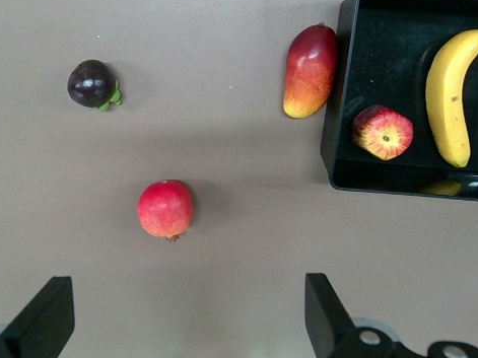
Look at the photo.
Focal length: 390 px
How far ahead, along the approach direction, is the dark purple fruit from the gripper fingers (inches)? Number only.

13

What's the hand-relative offset to the red apple at 383,131 (inches)? Number only. Use signs: + is left and up and forward.

(-9, 1, 13)

Is the dark purple fruit left or right of the gripper, and by how much (inches)? Number only. Positive means left.

6

